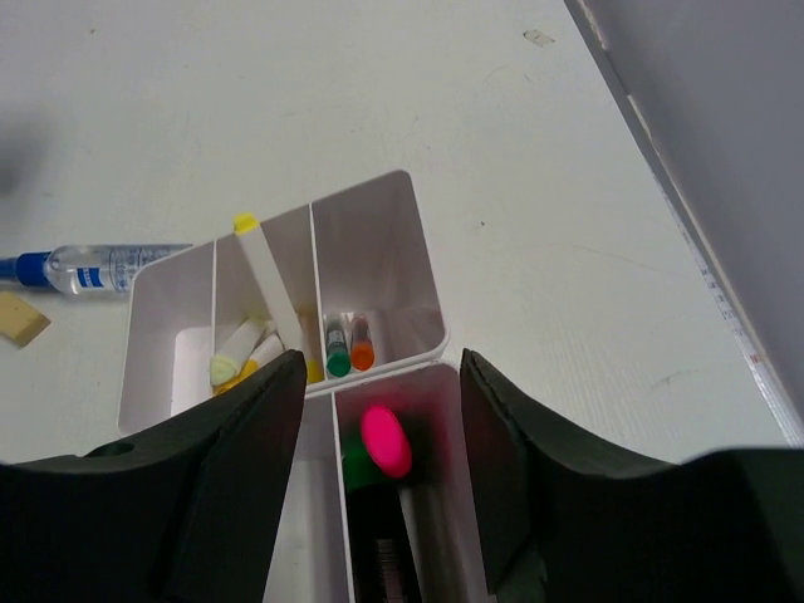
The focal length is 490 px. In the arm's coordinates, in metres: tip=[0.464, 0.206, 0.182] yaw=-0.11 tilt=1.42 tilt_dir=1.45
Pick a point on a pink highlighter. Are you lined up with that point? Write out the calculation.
Pink highlighter: at (386, 442)
Going straight down, the gripper lands at: (369, 424)
Gap right in the picture ≈ 0.007 m
Gap up in the picture ≈ -0.008 m
Picture right, in the arm's axes = (cos(yaw), sin(yaw)) = (cos(-0.11), sin(-0.11)) = (0.994, -0.110)
Picture up, in the arm's axes = (-sin(yaw), cos(yaw)) = (0.110, 0.994)
Move = gap right · picture right + gap up · picture up = 0.007 · (0.994, -0.110) + (-0.008) · (0.110, 0.994) = (0.006, -0.009) m
Target = tip + move = (0.464, 0.206) + (0.006, -0.009) = (0.470, 0.197) m
Distance to move = √(0.006² + (-0.009)²) = 0.011 m
Lined up (within 0.02 m)? 0.011 < 0.02, so yes
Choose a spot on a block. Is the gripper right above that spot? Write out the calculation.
Block: at (23, 320)
Going straight down, the gripper lands at: (369, 424)
Gap right in the picture ≈ -0.214 m
Gap up in the picture ≈ 0.083 m
Picture right, in the arm's axes = (cos(yaw), sin(yaw)) = (cos(-0.11), sin(-0.11)) = (0.994, -0.110)
Picture up, in the arm's axes = (-sin(yaw), cos(yaw)) = (0.110, 0.994)
Move = gap right · picture right + gap up · picture up = -0.214 · (0.994, -0.110) + 0.083 · (0.110, 0.994) = (-0.204, 0.106) m
Target = tip + move = (0.464, 0.206) + (-0.204, 0.106) = (0.260, 0.312) m
Distance to move = √((-0.204)² + 0.106²) = 0.230 m
Lined up (within 0.02 m)? 0.230 ≥ 0.02, so no
